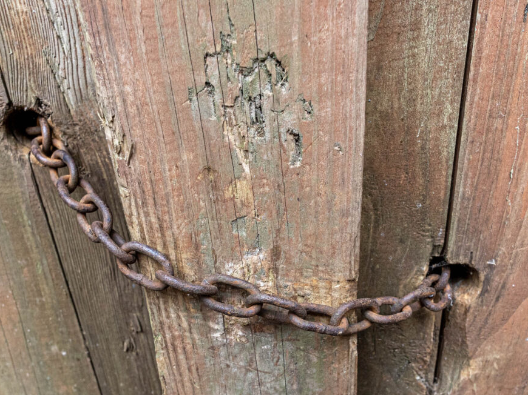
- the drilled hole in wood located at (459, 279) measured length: 3.8 cm
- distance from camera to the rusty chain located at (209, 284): 24.1 cm
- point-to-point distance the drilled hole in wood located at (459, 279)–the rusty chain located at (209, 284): 16.6 cm
